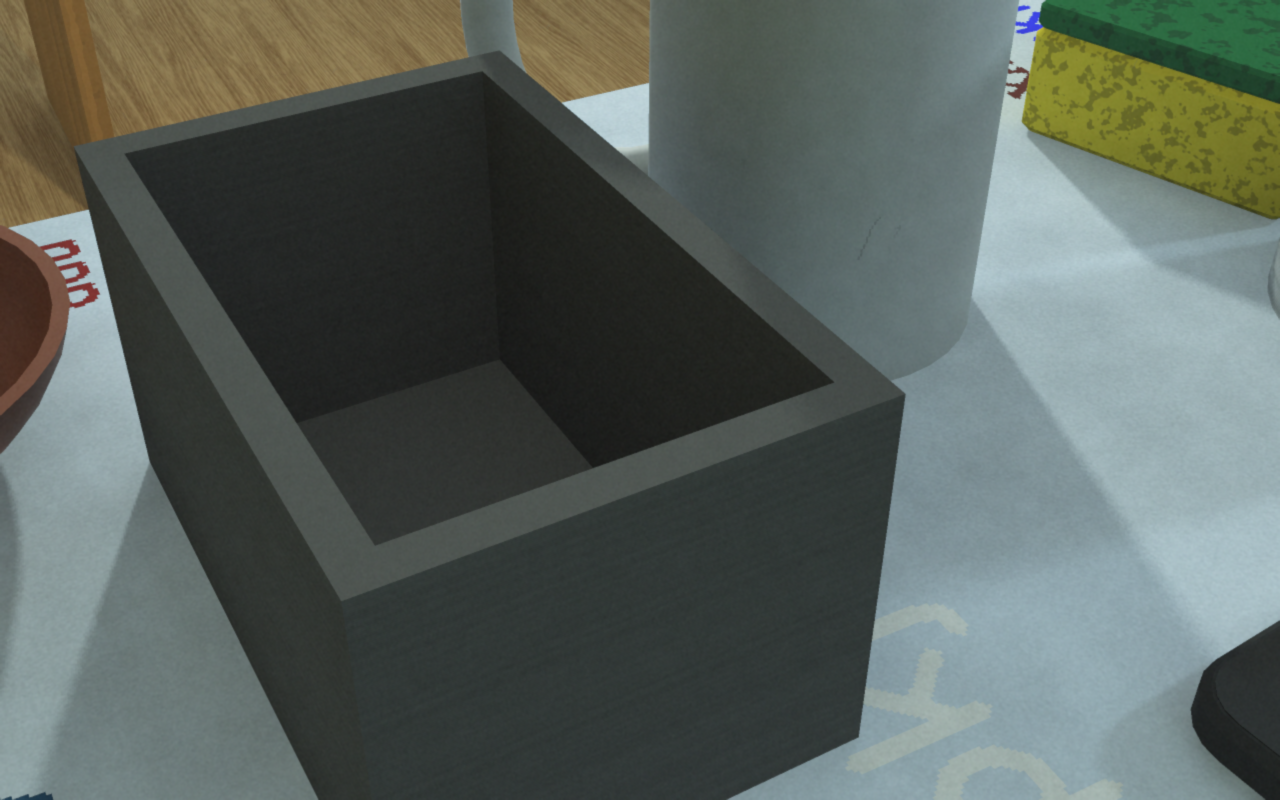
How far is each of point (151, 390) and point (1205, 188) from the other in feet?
0.777

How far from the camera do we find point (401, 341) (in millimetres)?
280

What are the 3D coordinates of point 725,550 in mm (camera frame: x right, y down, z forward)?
(10, 18, 185)

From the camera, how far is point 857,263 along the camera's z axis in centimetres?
27.5

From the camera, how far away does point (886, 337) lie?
0.287m

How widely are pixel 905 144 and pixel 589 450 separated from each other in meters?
0.076

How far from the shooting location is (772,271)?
0.278m

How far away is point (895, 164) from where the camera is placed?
0.264 meters

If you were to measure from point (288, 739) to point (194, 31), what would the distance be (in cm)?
265.9

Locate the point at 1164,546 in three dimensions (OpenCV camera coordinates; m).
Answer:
(0.088, 0.025, 0.257)

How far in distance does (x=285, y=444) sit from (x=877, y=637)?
105 millimetres

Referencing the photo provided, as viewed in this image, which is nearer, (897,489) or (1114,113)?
(897,489)

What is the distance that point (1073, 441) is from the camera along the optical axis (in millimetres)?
279

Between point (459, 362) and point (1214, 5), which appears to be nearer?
point (459, 362)

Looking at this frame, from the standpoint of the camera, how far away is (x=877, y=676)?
23.3 cm

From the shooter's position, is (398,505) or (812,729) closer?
(812,729)

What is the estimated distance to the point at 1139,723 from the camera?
226 millimetres
